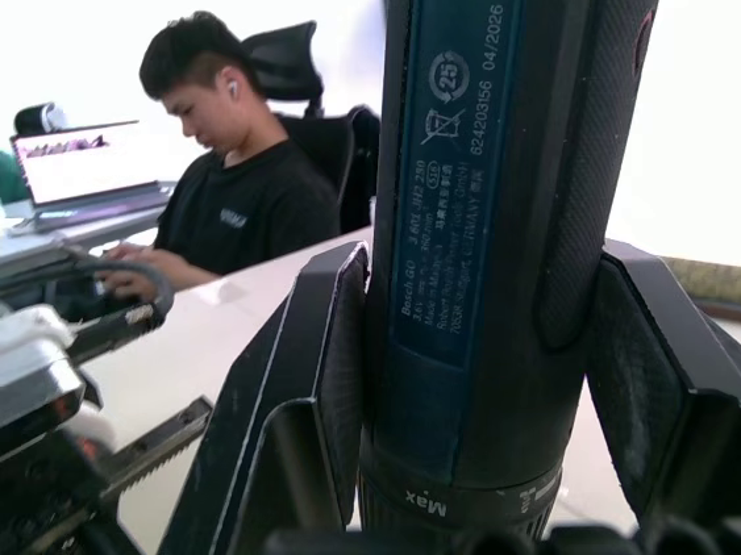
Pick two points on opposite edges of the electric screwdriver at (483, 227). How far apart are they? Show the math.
Actual size ≈ 3.2 cm
Edge pixels: (375, 221), (603, 235)
Size in pixels = √((603 - 375)² + (235 - 221)²) = 228 px
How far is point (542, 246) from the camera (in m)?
0.068
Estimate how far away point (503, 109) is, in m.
0.062
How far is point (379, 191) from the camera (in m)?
0.075
